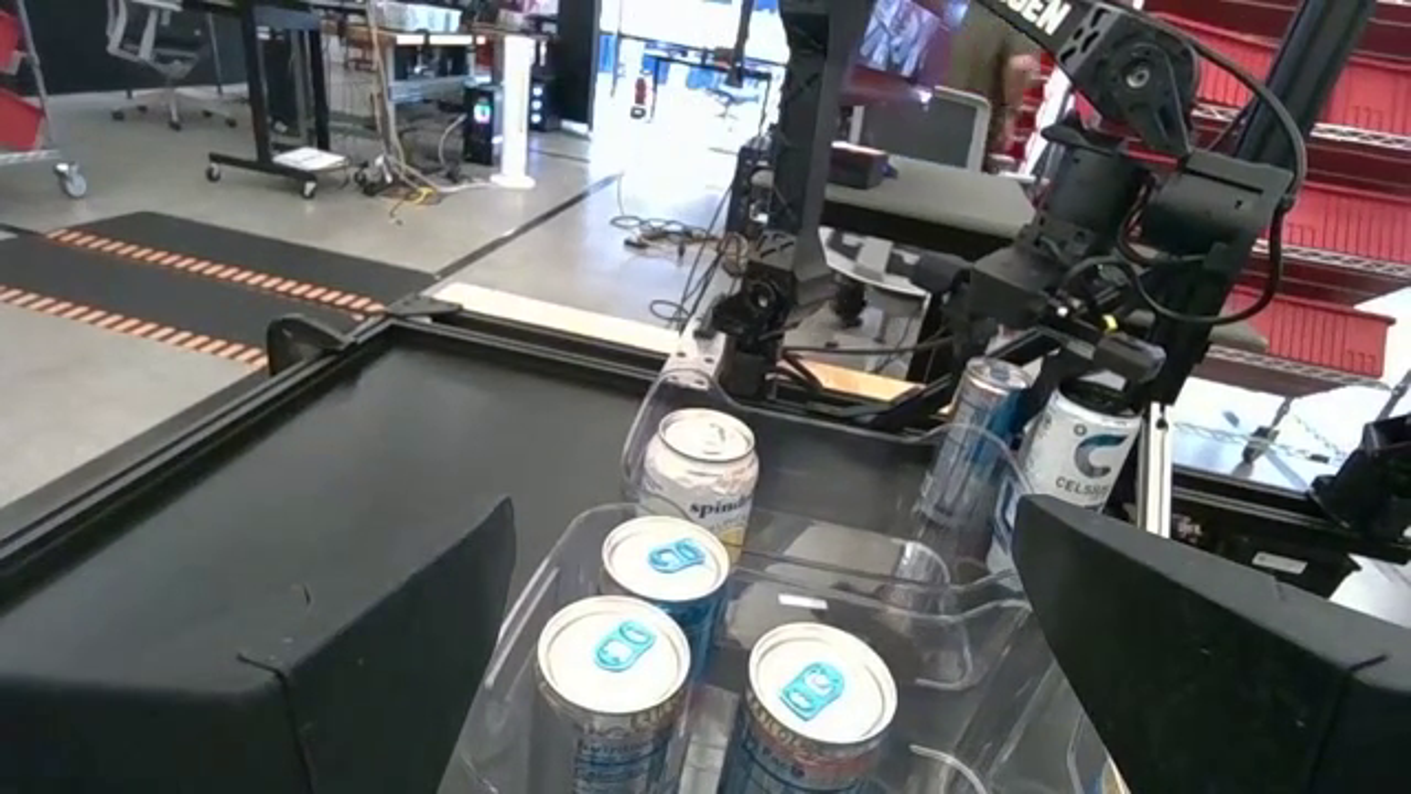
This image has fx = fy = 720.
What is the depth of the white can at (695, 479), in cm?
41.1
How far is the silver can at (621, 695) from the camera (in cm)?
23.7
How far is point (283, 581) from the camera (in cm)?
43.5
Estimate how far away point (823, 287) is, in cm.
66.5
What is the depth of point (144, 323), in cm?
251.4
